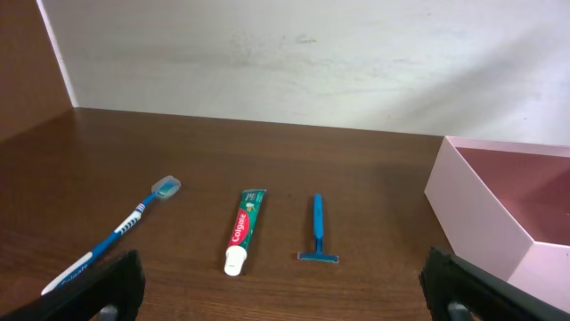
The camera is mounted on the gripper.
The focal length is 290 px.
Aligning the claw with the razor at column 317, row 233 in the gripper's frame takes 3.5 centimetres right and 14.1 centimetres down.
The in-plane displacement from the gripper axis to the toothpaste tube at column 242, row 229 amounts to 4.7 centimetres left and 13.3 centimetres down.
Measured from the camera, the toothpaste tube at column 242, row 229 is 31.4 centimetres away.
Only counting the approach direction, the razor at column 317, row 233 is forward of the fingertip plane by 18.3 centimetres.
